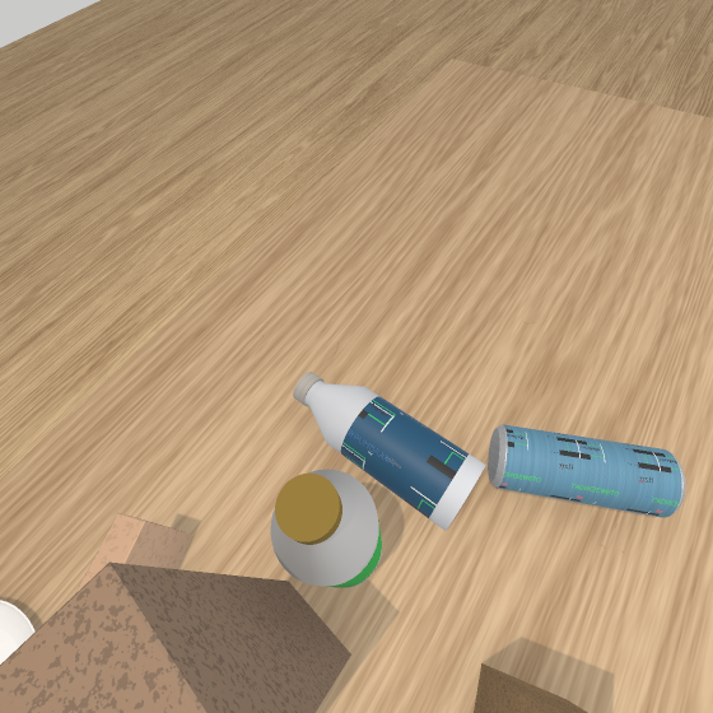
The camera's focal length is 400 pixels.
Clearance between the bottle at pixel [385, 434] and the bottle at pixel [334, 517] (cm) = 2.3
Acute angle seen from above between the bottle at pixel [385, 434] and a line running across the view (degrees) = 37
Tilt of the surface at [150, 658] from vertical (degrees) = 90
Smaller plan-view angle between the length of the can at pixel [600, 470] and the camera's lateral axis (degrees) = 11
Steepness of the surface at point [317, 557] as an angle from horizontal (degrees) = 63
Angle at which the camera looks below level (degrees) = 59
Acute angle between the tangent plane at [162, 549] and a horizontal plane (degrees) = 90
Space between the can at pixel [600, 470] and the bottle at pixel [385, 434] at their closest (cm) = 0.8
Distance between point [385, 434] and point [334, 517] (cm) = 14.4
